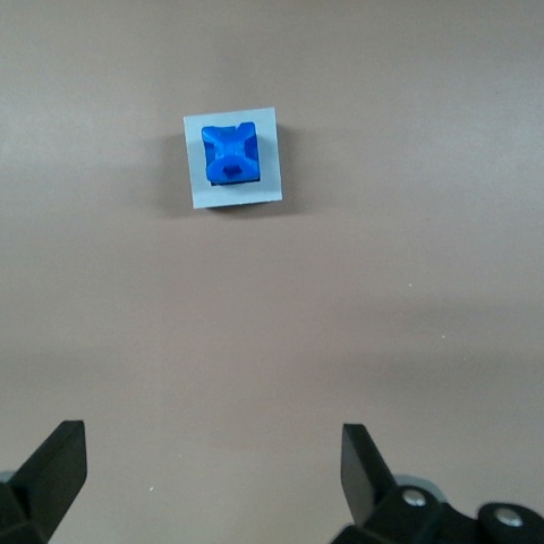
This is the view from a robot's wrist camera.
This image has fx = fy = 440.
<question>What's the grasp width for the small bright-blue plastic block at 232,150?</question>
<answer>5.0 centimeters</answer>
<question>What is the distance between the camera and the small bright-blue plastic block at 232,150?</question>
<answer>40.4 centimeters</answer>
